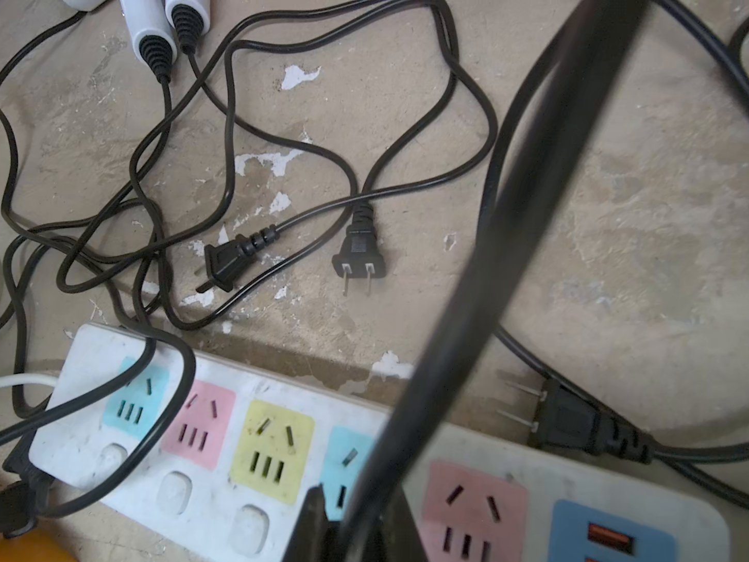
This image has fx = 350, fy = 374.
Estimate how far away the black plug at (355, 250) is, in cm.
18.7
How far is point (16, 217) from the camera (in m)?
0.31
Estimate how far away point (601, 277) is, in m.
0.16
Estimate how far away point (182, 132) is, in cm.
27.5
